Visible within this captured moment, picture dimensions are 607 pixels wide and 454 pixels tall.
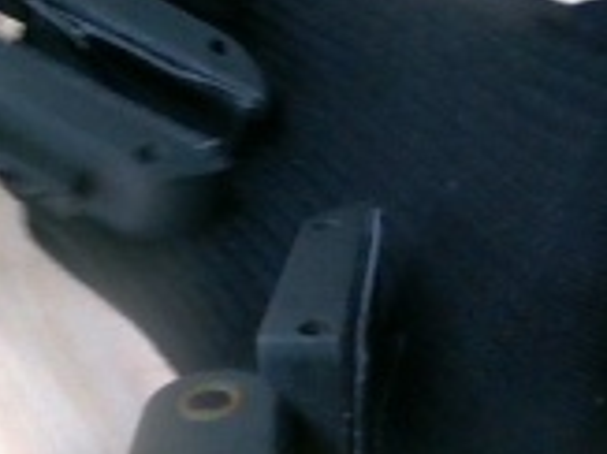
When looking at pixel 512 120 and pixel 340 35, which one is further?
pixel 340 35

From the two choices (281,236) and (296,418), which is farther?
(281,236)

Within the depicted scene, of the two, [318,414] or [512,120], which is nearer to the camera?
[318,414]

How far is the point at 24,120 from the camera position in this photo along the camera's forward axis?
0.13m

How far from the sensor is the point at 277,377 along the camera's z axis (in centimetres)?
7.2

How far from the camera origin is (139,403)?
0.15m

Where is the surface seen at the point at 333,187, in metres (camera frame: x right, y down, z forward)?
(0.005, -0.006, 0.122)

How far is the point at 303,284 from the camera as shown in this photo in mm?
80

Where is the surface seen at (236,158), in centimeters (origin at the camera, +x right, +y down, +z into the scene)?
(-1.0, -1.1, 13.5)

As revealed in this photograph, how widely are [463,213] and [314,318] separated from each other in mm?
33

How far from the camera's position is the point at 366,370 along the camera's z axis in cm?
7.5

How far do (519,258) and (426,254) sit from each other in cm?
1.4

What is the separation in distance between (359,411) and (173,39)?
0.07 metres

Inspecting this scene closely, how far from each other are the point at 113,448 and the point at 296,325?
0.303ft

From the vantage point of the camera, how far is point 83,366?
166 millimetres

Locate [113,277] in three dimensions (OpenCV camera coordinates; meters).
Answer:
(-0.035, 0.009, 0.159)

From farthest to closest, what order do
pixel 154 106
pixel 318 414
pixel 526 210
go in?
1. pixel 154 106
2. pixel 526 210
3. pixel 318 414

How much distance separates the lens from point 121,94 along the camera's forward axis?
119 millimetres

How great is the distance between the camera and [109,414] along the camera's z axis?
0.517 ft

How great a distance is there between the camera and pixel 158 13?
0.12 metres

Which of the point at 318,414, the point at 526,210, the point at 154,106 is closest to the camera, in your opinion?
the point at 318,414

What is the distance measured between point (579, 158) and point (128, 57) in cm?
6.5

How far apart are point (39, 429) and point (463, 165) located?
10.8 cm
